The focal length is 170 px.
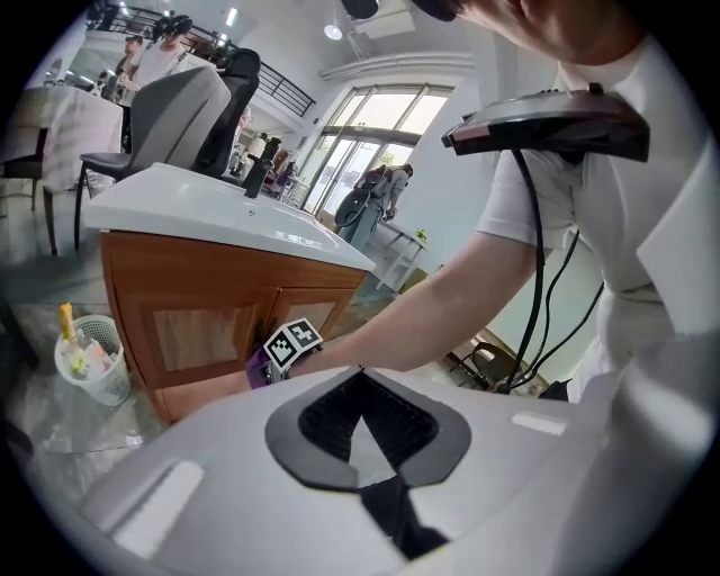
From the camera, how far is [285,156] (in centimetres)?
396.4

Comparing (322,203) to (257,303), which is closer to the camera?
(257,303)

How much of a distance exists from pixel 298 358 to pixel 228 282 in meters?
0.175

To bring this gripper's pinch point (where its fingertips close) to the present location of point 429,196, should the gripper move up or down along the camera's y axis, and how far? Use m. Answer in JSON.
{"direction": "up", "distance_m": 1.510}

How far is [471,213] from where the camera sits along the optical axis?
2121mm

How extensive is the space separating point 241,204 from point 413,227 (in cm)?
259.8

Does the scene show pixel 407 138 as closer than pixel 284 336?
No

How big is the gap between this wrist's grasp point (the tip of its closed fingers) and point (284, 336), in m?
0.202

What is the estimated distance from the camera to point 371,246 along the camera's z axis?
2.789 meters

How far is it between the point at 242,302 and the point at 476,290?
15.13 inches

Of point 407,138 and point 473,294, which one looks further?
point 407,138

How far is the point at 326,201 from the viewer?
157.43 inches

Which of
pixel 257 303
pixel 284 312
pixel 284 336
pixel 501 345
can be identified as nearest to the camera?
pixel 284 336

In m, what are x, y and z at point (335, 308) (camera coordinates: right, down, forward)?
(-0.078, 0.077, 0.567)

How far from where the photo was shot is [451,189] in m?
2.259

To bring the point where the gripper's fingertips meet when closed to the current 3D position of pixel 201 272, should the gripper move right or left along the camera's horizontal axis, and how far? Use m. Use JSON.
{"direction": "left", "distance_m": 0.247}

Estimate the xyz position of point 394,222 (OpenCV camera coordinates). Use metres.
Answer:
(0.604, -1.091, 2.760)

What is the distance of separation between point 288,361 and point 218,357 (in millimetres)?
230

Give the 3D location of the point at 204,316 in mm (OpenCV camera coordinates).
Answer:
(-280, 56, 243)

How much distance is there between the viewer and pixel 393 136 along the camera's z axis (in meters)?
3.001

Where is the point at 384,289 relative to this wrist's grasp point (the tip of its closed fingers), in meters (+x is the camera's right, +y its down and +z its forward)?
(0.348, -0.003, 2.256)

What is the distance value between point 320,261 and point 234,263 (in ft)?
0.600

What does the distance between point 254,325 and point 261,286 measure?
0.370ft

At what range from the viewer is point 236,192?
0.441 metres

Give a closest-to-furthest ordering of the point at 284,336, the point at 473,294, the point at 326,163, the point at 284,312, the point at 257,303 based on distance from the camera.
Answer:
the point at 473,294, the point at 284,336, the point at 257,303, the point at 284,312, the point at 326,163

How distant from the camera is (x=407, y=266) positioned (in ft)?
7.856

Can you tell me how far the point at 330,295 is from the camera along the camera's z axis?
1.618ft
